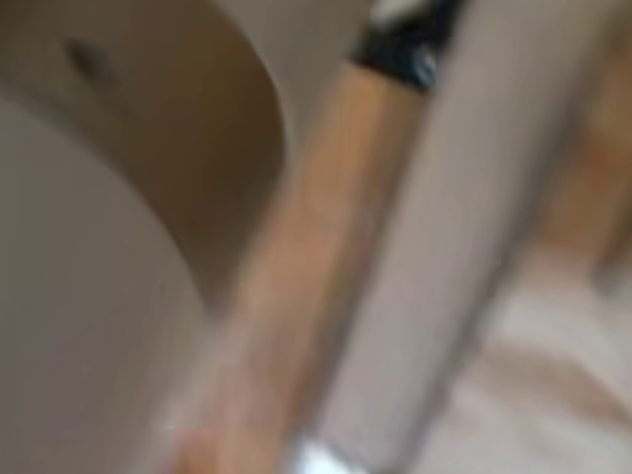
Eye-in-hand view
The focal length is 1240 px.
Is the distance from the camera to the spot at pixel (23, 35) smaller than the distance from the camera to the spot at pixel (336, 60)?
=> yep
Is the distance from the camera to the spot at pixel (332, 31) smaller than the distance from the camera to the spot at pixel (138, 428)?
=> nope
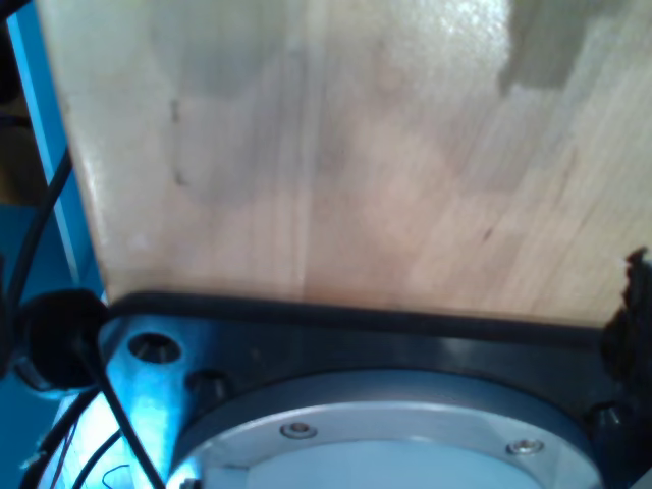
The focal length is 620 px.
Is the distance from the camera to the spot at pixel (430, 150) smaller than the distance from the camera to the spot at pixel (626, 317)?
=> yep
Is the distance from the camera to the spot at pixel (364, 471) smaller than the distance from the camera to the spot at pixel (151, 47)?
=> nope
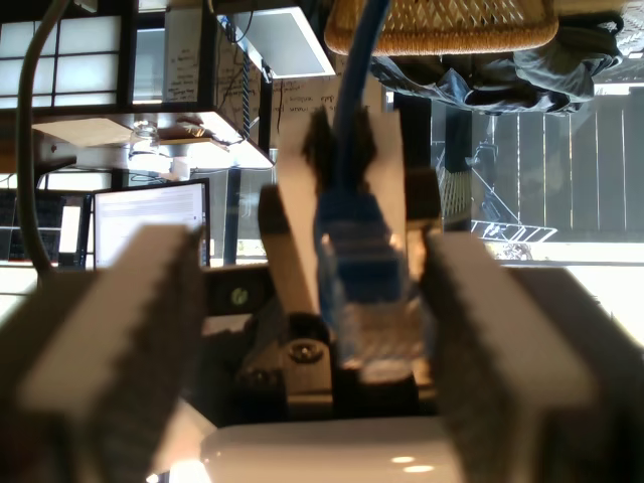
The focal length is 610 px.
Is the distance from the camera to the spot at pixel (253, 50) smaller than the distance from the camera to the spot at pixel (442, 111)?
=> yep
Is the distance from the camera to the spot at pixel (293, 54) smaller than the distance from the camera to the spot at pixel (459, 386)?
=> nope
